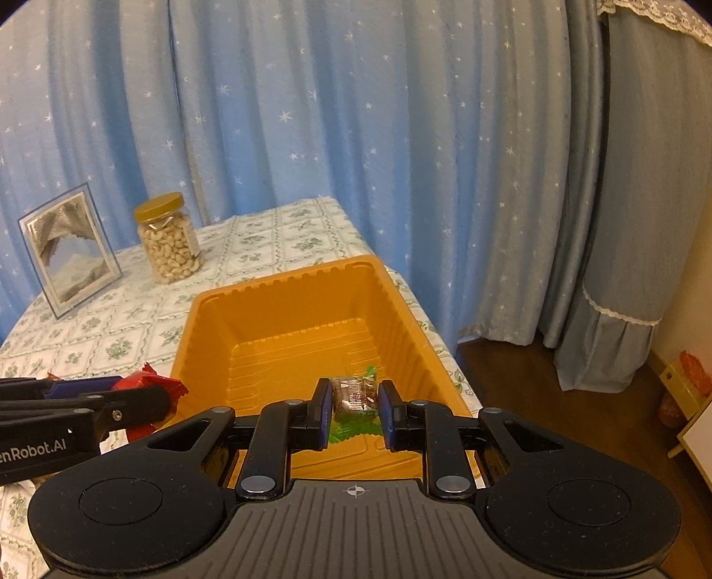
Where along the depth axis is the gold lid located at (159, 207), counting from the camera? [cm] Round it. 46 cm.
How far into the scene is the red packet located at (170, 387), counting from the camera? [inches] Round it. 6 in.
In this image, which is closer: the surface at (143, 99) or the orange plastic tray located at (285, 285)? The orange plastic tray located at (285, 285).
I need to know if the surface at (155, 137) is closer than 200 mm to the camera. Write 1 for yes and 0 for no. 0
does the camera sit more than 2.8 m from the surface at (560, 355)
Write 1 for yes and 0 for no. 0
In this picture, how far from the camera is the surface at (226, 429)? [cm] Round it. 8 cm.
